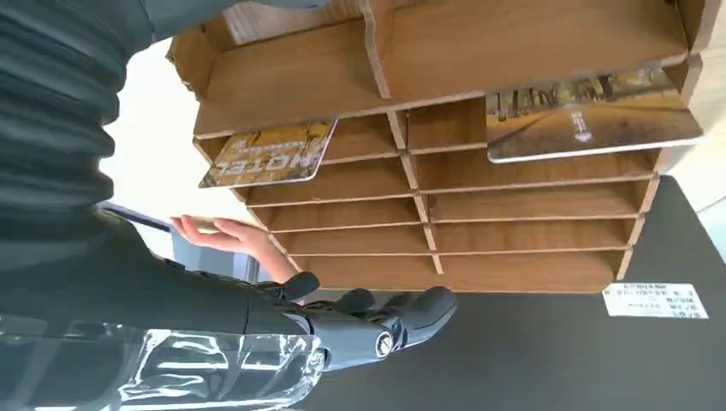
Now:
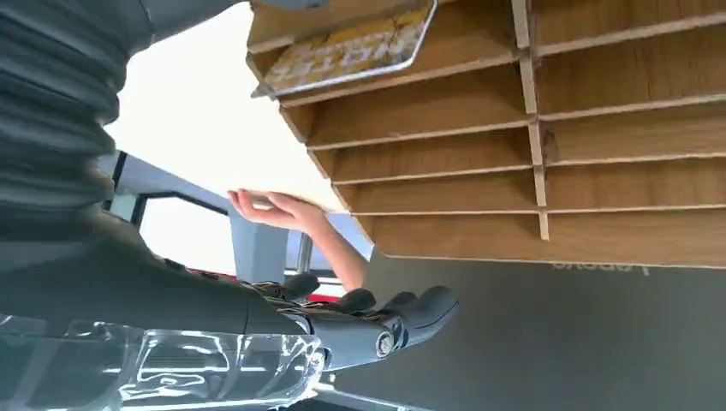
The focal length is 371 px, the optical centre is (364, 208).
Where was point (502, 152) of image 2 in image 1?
[400, 212]
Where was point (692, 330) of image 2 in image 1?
[558, 337]
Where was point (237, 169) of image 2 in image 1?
[180, 199]
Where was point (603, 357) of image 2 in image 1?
[494, 364]
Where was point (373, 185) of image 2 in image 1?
[304, 231]
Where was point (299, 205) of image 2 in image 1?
[245, 230]
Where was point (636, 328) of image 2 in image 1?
[520, 338]
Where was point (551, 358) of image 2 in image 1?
[456, 367]
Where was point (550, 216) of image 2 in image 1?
[441, 257]
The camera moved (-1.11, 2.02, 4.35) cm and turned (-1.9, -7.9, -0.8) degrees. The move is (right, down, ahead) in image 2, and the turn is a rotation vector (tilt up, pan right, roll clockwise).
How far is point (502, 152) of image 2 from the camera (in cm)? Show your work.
Match in image 1: (400, 212)
Lens distortion: small
With the camera's turn undone = (400, 212) rotated by (1.9, 7.9, 0.8) degrees = (453, 201)
Disparity in x = 453 − 502 = -49 px
Pixels from centre = 453 − 364 = 89 px
Depth = (focal length × move right − pixels from centre × move ahead) ÷ disparity = (371 × (-1.11) − 89 × 4.35) ÷ (-49) = (-411.81 − 387.15) ÷ (-49) = -798.96 ÷ (-49) = 16.3 cm
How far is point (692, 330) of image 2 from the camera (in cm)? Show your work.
Match in image 1: (558, 337)
Lens distortion: small
With the camera's turn undone = (558, 337) rotated by (1.9, 7.9, 0.8) degrees = (624, 337)
Disparity in x = 624 − 692 = -68 px
Pixels from centre = 624 − 364 = 260 px
Depth = (focal length × move right − pixels from centre × move ahead) ÷ disparity = (371 × (-1.11) − 260 × 4.35) ÷ (-68) = (-411.81 − 1131) ÷ (-68) = -1542.81 ÷ (-68) = 22.7 cm
